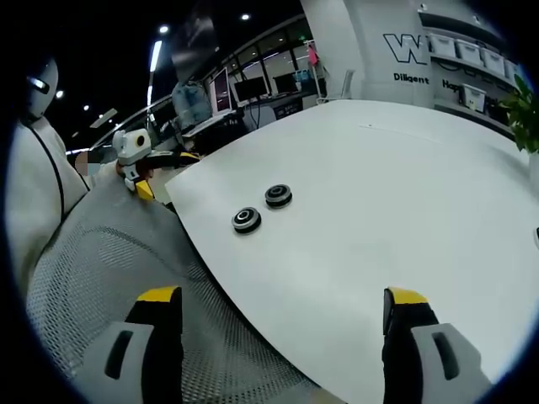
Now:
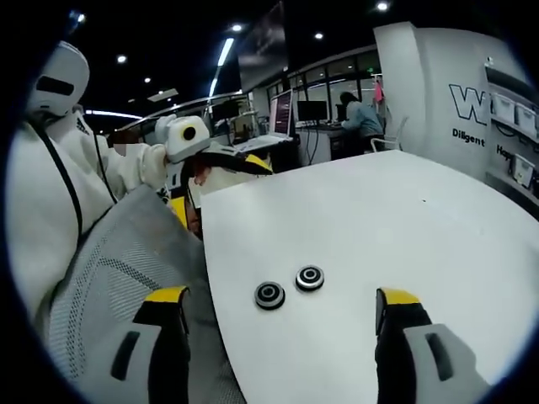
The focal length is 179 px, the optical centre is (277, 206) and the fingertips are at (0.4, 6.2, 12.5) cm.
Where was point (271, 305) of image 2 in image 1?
[249, 226]
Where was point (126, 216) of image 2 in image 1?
[101, 198]
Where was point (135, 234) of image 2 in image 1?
[111, 209]
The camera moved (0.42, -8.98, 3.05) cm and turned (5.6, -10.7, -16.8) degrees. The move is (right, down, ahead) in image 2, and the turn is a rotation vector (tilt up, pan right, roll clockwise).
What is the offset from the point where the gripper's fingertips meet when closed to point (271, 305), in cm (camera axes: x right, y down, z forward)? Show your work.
Match in image 1: (249, 226)
Lens distortion: too large to triangulate
Depth by eye ≈ 21.5 cm
Right of the camera ≈ -0.7 cm
Down from the camera ≈ 13.4 cm
Offset = (right, down, depth) - fingertips = (-0.7, 13.4, 21.5) - (0.4, 6.2, 12.5) = (-1.1, 7.2, 9.0) cm
Is that point where the fingertips would close? no
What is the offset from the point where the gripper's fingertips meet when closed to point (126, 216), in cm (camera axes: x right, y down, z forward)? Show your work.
Match in image 1: (101, 198)
Lens distortion: too large to triangulate
Depth by eye ≈ 20.9 cm
Right of the camera ≈ -23.9 cm
Down from the camera ≈ 1.6 cm
Offset = (right, down, depth) - fingertips = (-23.9, 1.6, 20.9) - (0.4, 6.2, 12.5) = (-24.3, -4.6, 8.4) cm
Is that point where the fingertips would close? no
